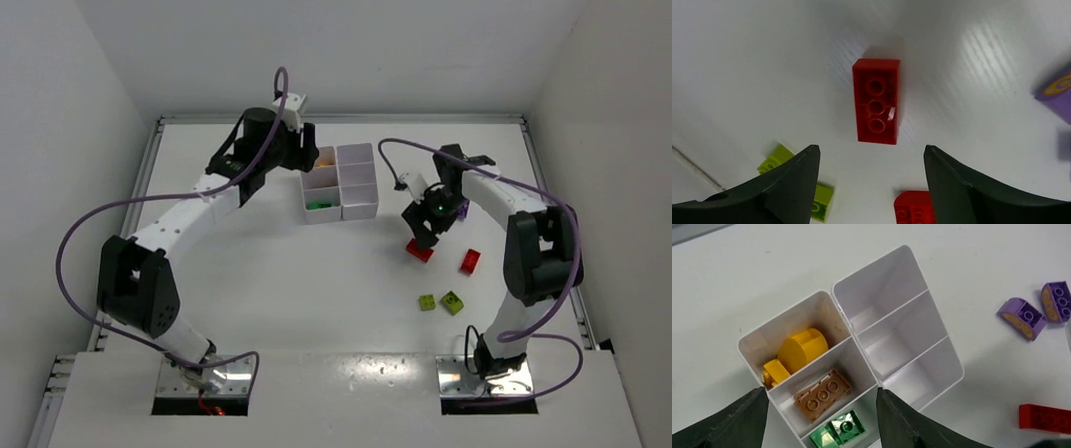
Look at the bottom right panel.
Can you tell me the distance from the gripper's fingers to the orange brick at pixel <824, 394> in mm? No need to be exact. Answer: 209 mm
